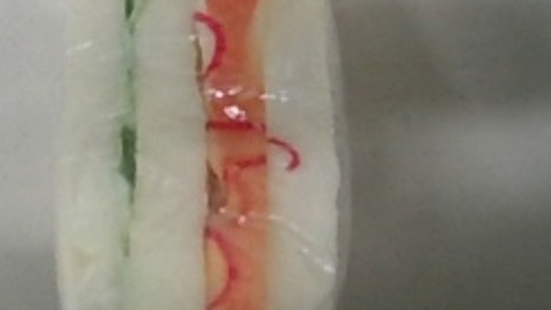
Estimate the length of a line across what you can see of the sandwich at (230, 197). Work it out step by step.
Physical size ≈ 4.8 cm
Edge pixels: (55, 197), (345, 197)
Size in the image = 345 - 55 = 290 px
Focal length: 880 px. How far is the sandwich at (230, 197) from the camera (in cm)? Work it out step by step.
Distance = focal length · physical size / size in the image = 880 · 4.8 / 290 = 14.6 cm
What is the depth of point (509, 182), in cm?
21.8
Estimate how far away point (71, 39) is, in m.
0.16
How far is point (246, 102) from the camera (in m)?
0.15
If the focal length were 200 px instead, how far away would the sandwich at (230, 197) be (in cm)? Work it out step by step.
Distance = focal length · physical size / size in the image = 200 · 4.8 / 290 = 3.3 cm
